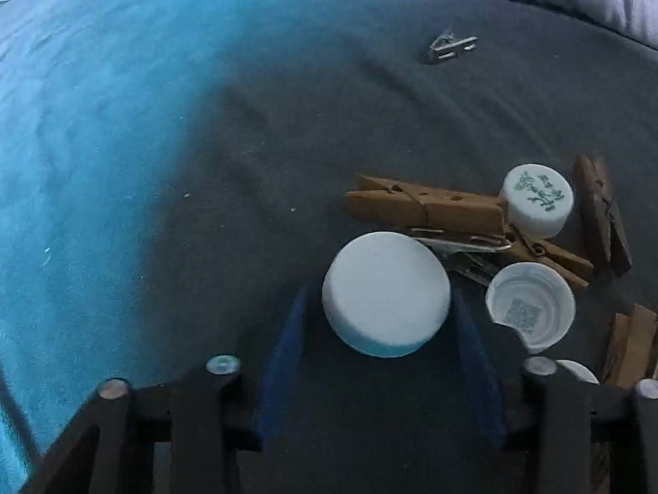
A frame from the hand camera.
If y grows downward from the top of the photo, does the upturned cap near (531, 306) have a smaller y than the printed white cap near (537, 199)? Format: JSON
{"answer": "no"}
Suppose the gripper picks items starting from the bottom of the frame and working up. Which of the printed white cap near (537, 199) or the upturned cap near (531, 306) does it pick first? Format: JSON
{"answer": "the upturned cap"}
